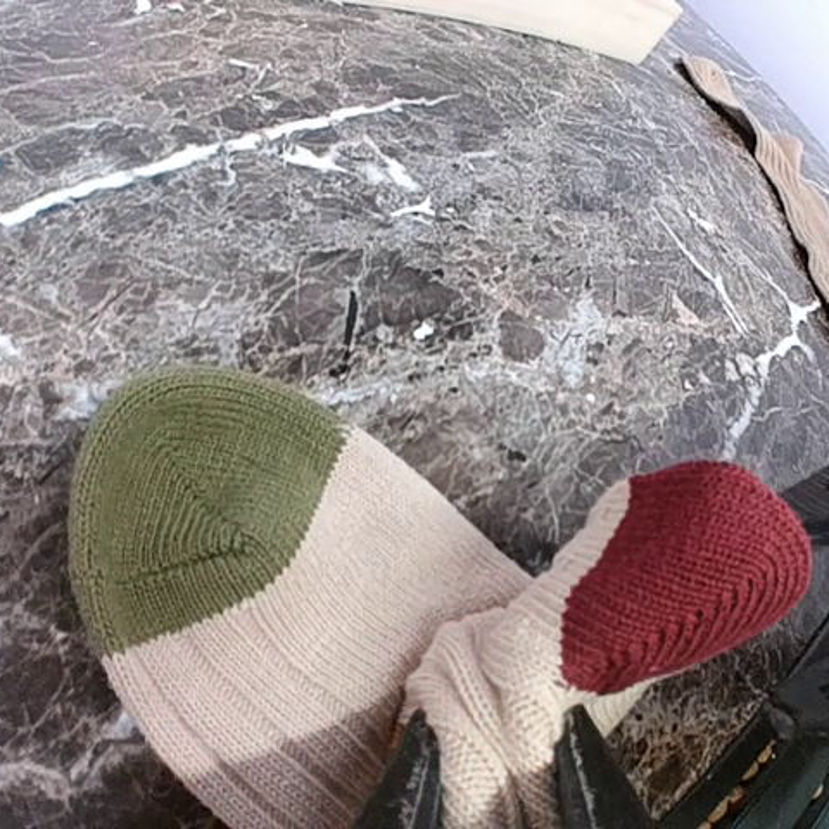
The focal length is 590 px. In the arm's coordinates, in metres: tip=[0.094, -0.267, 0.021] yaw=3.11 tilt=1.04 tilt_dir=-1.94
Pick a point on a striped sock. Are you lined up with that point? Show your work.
Striped sock: pixel (691, 560)
Spot straight below the gripper: (452, 730)
Offset right in the picture ≈ 0.010 m
Offset up in the picture ≈ 0.022 m
Picture right, in the arm's axes = (cos(yaw), sin(yaw)) = (cos(3.11), sin(3.11)) = (-1.000, 0.032)
Picture up, in the arm's axes = (-sin(yaw), cos(yaw)) = (-0.032, -1.000)
Move = offset right × picture right + offset up × picture up = 0.010 × (-1.000, 0.032) + 0.022 × (-0.032, -1.000) = (-0.011, -0.022) m
Goal = tip + move = (0.094, -0.267) + (-0.011, -0.022) = (0.083, -0.289) m
Length of the move = √((-0.011)² + (-0.022)²) = 0.025 m
Lined up (within 0.02 m)? 0.025 ≥ 0.02, so no
